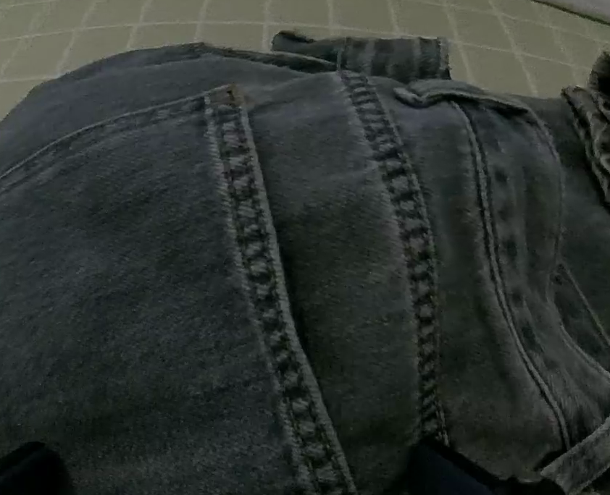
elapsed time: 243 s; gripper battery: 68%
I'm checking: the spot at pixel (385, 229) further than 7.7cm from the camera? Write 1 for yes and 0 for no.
1
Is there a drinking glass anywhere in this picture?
No, there is no drinking glass in the picture.
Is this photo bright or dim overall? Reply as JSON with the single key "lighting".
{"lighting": "dim"}
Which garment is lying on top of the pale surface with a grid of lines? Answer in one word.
Jeans
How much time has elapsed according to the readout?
The elapsed time is 243 s.
